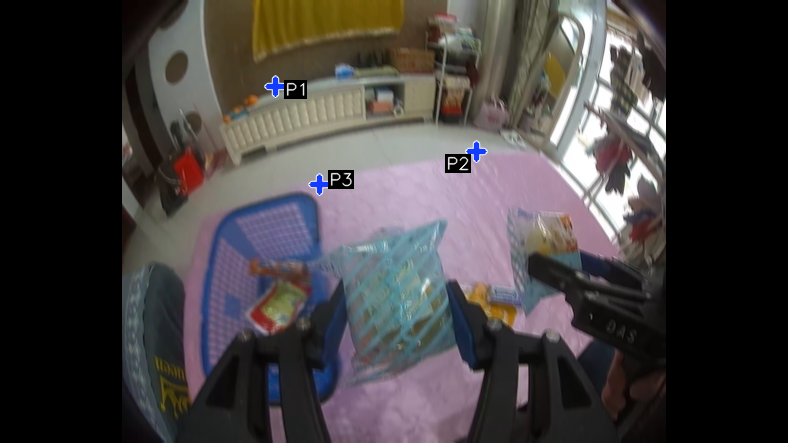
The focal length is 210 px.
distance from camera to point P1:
116.3 centimeters
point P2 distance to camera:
136.8 centimeters
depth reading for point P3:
46.4 centimeters
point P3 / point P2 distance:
126.3 centimeters
